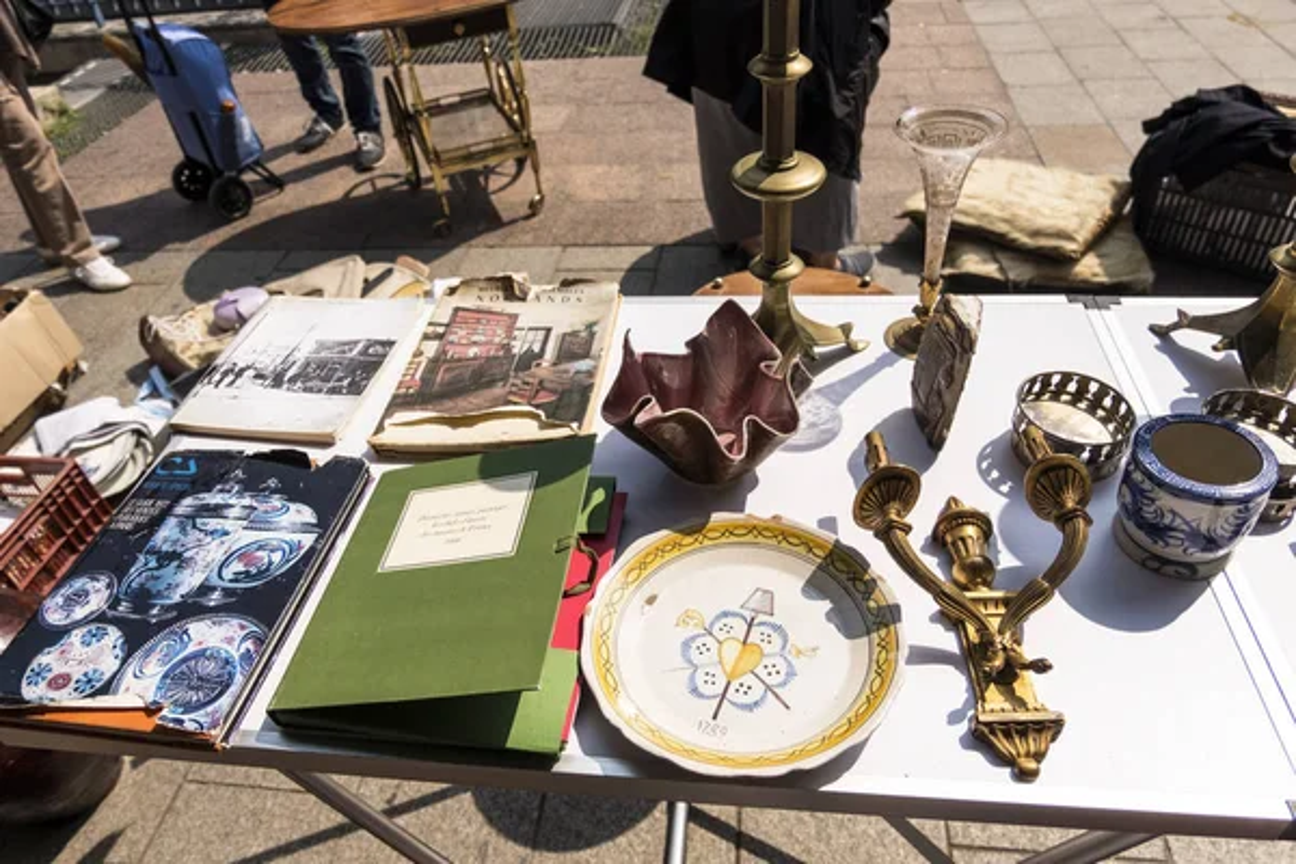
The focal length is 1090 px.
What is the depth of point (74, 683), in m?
0.809
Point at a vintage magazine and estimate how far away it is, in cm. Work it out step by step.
Position in the image: (502, 368)
Edge pixels: (370, 439), (618, 305)
Span in pixels = √((618 - 370)² + (439 - 305)²) = 282 px
Physical span ≈ 28.2 cm
Depth = focal length · physical span / span in pixels = 1090 · 28.2 / 282 = 109.0 cm
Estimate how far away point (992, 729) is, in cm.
73.7
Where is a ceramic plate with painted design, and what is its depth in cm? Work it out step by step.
Position in the image: (741, 644)
Edge pixels: (586, 640), (901, 653)
Span in pixels = √((901 - 586)² + (653 - 640)²) = 315 px
Physical span ≈ 23.3 cm
Depth = focal length · physical span / span in pixels = 1090 · 23.3 / 315 = 80.6 cm
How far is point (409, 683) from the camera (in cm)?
74.4
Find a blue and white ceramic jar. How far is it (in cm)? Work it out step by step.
Position in the image: (1191, 493)
Edge pixels: (1145, 567), (1236, 424)
Span in pixels = √((1236 - 1145)² + (567 - 424)²) = 169 px
Physical span ≈ 12.6 cm
Depth = focal length · physical span / span in pixels = 1090 · 12.6 / 169 = 81.3 cm
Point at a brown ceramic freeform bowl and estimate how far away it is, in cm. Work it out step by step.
Position in the image: (709, 400)
Edge pixels: (603, 417), (808, 381)
Span in pixels = √((808 - 603)² + (417 - 381)²) = 208 px
Physical span ≈ 18.0 cm
Depth = focal length · physical span / span in pixels = 1090 · 18.0 / 208 = 94.3 cm
